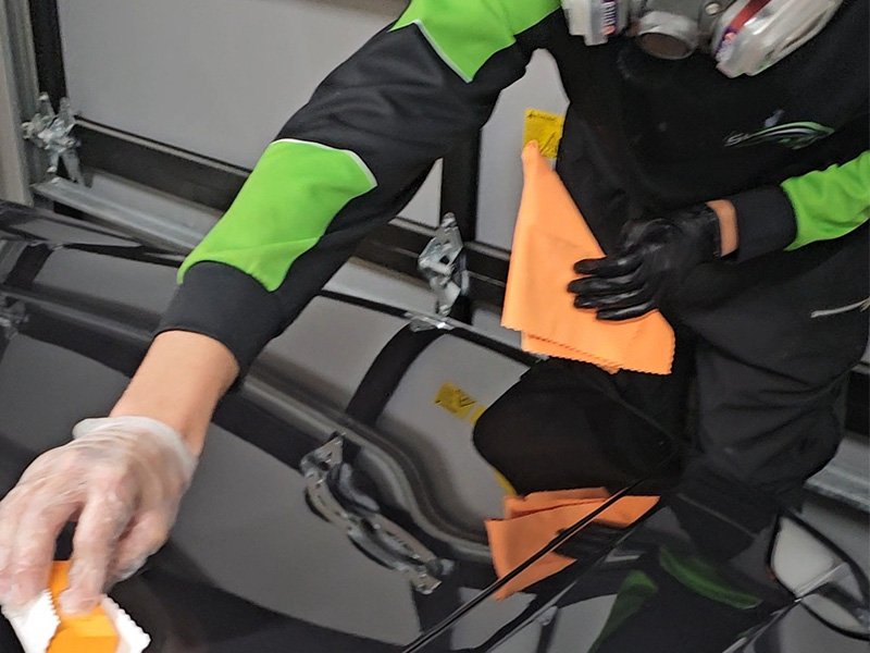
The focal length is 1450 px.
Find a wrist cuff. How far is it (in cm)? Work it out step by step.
Position in the image: (224, 310)
Endpoints: (177, 290), (276, 333)
Size in pixels = √((276 - 177)² + (333 - 290)²) = 108 px
Physical size ≈ 10.2 cm
Distance = focal length · physical size / size in pixels = 1450 · 10.2 / 108 = 136.9 cm
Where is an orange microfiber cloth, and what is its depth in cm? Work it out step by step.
Position in the image: (551, 278)
Endpoints: (523, 151), (619, 369)
Size in pixels = √((619 - 523)² + (369 - 151)²) = 238 px
Physical size ≈ 24.6 cm
Distance = focal length · physical size / size in pixels = 1450 · 24.6 / 238 = 149.9 cm
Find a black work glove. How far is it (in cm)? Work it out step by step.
Position in the image: (647, 263)
Endpoints: (578, 307), (718, 218)
Size in pixels = √((718 - 578)² + (307 - 218)²) = 166 px
Physical size ≈ 18.0 cm
Distance = focal length · physical size / size in pixels = 1450 · 18.0 / 166 = 157.2 cm
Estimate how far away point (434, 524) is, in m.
1.408
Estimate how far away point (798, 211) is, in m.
1.596
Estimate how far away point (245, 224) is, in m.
1.391
